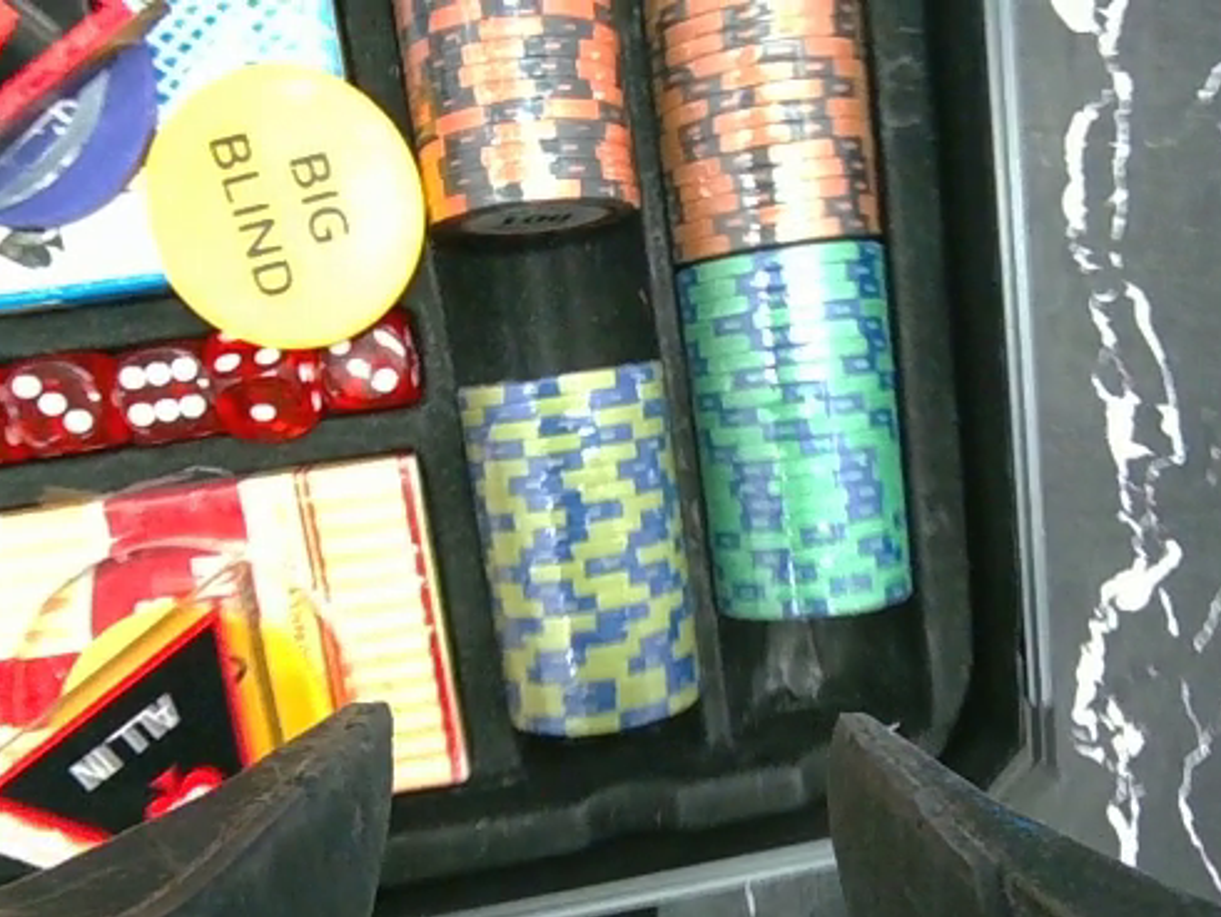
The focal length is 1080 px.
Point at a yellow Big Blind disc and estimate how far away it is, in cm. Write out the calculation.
Location: (285, 175)
Opposite edges: (155, 232), (417, 180)
Span in the image = sqrt((417 - 155)^2 + (232 - 180)^2) = 267 px
True span ≈ 4.7 cm
Distance = focal length * true span / span in the image = 1080 * 4.7 / 267 = 19.0 cm
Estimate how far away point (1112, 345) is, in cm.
25.2
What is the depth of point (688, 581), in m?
0.220
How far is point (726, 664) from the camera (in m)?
0.228
